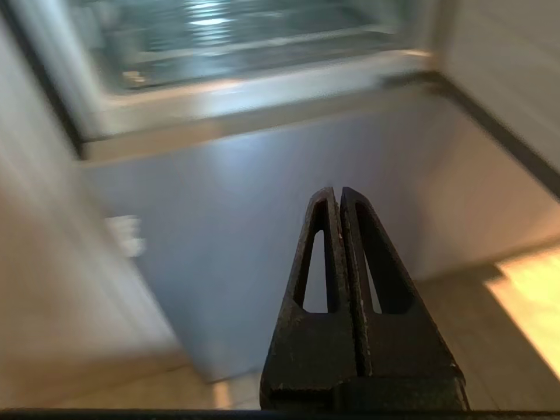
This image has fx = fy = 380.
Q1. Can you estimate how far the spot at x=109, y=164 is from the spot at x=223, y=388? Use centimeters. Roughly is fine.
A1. Roughly 73 centimeters

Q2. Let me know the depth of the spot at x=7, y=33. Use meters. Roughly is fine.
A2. Roughly 0.48 meters

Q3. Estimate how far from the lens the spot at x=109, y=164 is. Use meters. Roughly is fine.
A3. Roughly 0.53 meters

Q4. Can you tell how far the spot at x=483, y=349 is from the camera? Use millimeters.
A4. Roughly 1019 millimeters

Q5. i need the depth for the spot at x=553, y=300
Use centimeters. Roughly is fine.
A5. Roughly 108 centimeters

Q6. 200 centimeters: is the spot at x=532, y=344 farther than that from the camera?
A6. No

